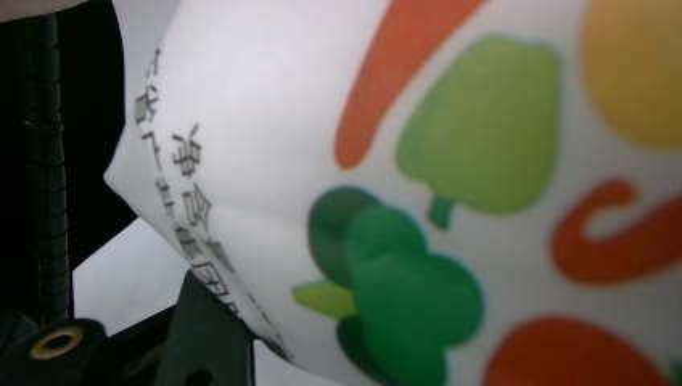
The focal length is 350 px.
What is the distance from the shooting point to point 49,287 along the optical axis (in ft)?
0.44

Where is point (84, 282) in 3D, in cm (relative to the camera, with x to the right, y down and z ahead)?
(-22.7, 8.0, 30.8)

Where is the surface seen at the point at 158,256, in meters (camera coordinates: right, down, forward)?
(-0.150, 0.053, 0.286)

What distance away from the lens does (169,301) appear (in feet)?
0.79

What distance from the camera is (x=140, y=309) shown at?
247 mm

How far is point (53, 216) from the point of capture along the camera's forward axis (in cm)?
12.1

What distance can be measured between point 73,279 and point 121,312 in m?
0.11

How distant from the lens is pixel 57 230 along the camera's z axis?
0.406 feet

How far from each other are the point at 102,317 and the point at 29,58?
0.22 m

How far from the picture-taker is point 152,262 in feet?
0.93

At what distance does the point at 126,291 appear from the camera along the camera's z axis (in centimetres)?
27.1

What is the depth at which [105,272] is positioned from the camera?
30.5 centimetres

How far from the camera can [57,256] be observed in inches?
5.03

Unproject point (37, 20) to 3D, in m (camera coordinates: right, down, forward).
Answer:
(-0.090, -0.051, 0.104)
